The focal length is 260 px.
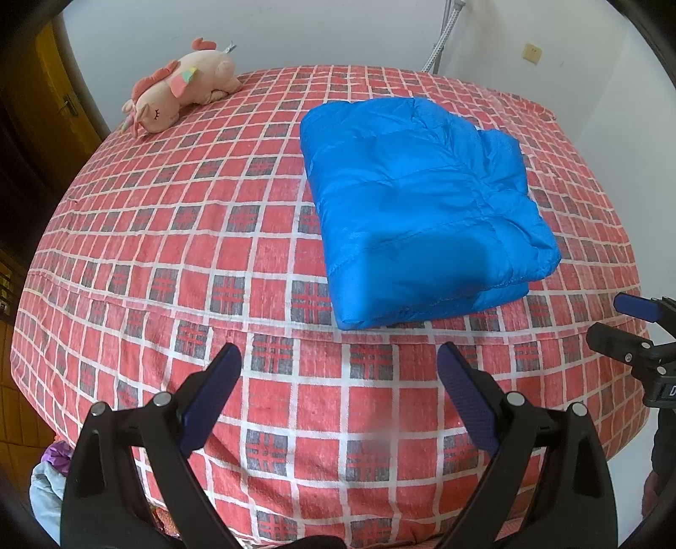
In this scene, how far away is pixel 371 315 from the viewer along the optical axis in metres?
0.191

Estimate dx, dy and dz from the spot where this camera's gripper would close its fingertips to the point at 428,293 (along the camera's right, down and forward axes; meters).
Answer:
(0.066, -0.024, 0.051)

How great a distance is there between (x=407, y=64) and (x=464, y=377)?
1164 mm

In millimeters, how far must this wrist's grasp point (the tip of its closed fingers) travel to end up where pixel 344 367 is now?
113

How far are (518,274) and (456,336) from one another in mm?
94

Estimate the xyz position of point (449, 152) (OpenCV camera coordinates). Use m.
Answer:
(0.113, -0.129, 0.226)

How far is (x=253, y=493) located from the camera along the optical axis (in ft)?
0.569

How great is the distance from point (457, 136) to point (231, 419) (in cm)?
37.4

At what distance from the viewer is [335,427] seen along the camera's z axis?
8.19 inches

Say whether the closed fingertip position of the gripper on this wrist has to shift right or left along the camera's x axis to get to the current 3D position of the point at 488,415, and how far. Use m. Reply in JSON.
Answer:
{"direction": "right", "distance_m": 0.047}

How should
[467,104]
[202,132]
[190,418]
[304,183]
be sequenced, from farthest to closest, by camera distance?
1. [467,104]
2. [202,132]
3. [304,183]
4. [190,418]

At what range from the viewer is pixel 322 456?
195 millimetres

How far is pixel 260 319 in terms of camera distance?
252 mm

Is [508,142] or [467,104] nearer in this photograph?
[508,142]

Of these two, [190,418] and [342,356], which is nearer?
[190,418]

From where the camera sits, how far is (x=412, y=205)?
0.202 m

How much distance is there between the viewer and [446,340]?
0.241 metres

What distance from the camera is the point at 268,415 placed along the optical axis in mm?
211

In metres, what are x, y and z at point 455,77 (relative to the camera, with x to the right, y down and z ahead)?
(0.515, -0.888, 0.801)

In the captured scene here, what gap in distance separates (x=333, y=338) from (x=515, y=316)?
21.1 cm

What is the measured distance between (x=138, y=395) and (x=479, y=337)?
0.385m

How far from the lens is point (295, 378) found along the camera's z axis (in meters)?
0.227

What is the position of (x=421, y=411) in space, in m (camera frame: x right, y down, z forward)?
(0.078, 0.124, 0.213)

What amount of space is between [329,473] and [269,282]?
0.201m

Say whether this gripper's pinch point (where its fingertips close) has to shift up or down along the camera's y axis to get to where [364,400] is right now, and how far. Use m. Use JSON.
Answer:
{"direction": "down", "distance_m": 0.077}

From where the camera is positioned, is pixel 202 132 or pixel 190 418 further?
pixel 202 132

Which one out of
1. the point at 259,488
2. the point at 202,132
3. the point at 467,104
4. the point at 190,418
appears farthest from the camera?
the point at 467,104
